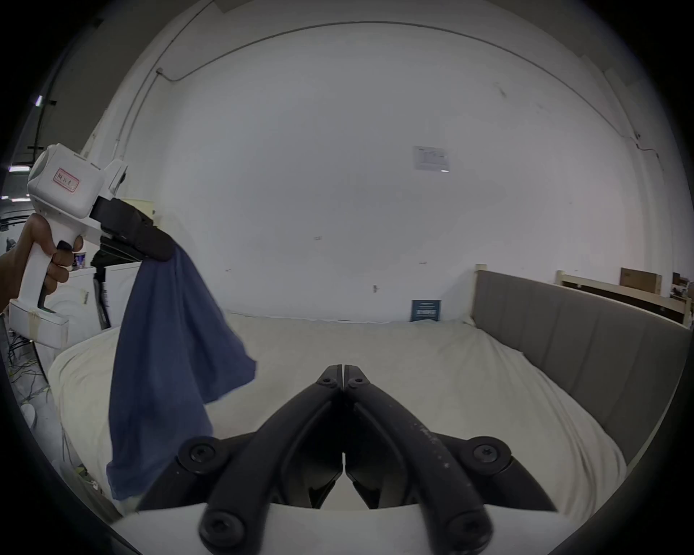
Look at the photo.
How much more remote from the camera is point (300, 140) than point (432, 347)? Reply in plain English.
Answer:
Around 34.3 cm deeper.
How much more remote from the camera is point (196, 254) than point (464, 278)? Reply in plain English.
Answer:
Around 17.5 cm deeper.
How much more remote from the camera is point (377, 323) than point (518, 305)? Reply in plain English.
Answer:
Around 50.7 cm deeper.
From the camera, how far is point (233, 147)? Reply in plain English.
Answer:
The camera is 113.5 cm from point (233, 147).
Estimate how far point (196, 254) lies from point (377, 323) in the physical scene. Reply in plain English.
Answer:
Around 138.9 cm.
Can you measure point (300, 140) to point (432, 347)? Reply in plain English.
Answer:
Best guess: 135.8 cm.
